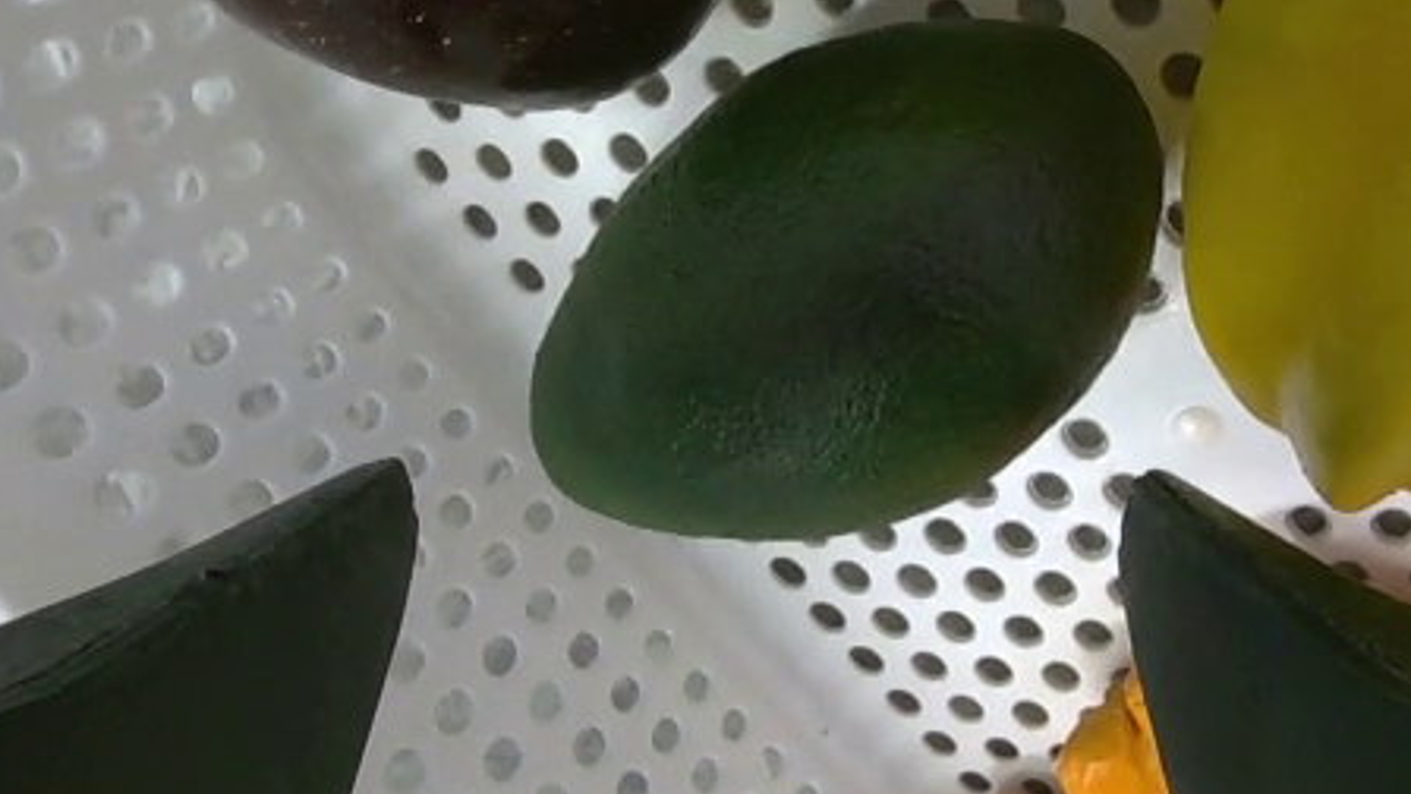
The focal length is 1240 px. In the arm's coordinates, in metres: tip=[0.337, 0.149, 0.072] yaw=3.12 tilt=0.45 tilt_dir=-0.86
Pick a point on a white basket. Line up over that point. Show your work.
White basket: at (118, 275)
Spot straight below the gripper: (758, 500)
Error right in the picture ≈ -0.101 m
Error up in the picture ≈ 0.011 m
Picture right, in the arm's axes = (cos(yaw), sin(yaw)) = (cos(3.12), sin(3.12)) = (-1.000, 0.022)
Picture up, in the arm's axes = (-sin(yaw), cos(yaw)) = (-0.022, -1.000)
Move = error right × picture right + error up × picture up = -0.101 × (-1.000, 0.022) + 0.011 × (-0.022, -1.000) = (0.101, -0.013) m
New position = tip + move = (0.337, 0.149) + (0.101, -0.013) = (0.438, 0.136) m
Length of the move = √(0.101² + (-0.013)²) = 0.102 m
Lined up already (within 0.02 m)? 0.102 ≥ 0.02, so no
